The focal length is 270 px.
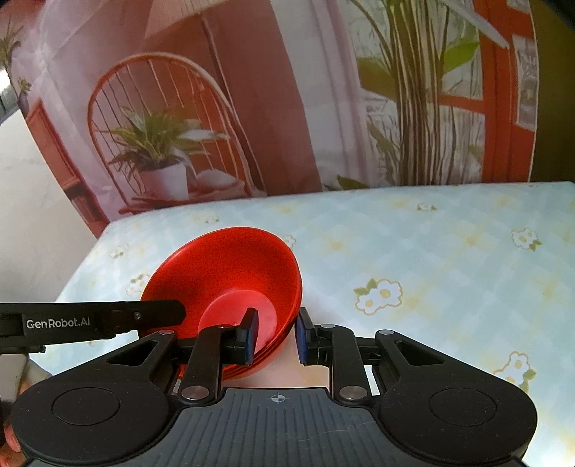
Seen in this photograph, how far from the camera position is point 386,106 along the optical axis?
1.074ft

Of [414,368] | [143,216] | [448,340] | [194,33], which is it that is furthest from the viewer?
[143,216]

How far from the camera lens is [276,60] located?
320mm

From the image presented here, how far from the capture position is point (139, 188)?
0.591 meters

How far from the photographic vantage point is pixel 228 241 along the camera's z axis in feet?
0.634

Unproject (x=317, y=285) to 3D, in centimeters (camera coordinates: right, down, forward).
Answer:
(4.0, 3.4, 26.5)

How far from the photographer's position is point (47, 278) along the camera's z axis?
785 mm

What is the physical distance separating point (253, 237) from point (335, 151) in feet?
0.978

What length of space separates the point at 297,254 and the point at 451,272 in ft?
0.562

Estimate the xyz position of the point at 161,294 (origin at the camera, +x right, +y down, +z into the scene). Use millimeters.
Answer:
(-86, 32, 186)

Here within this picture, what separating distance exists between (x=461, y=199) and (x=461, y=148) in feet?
0.315

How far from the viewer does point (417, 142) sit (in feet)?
1.146

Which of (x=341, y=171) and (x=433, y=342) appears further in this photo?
(x=341, y=171)

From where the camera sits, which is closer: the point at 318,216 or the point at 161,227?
the point at 318,216

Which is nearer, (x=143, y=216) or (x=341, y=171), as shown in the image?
(x=341, y=171)

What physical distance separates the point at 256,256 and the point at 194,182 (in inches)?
16.06

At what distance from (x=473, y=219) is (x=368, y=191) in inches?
6.21

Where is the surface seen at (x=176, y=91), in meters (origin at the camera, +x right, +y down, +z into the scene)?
(-0.177, -0.282, 0.387)

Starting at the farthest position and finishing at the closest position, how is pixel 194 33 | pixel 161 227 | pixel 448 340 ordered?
pixel 161 227 > pixel 194 33 > pixel 448 340

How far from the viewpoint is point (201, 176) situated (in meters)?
0.518

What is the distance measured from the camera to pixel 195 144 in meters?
0.466

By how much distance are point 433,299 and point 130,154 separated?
2.057 ft

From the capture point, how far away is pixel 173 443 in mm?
40
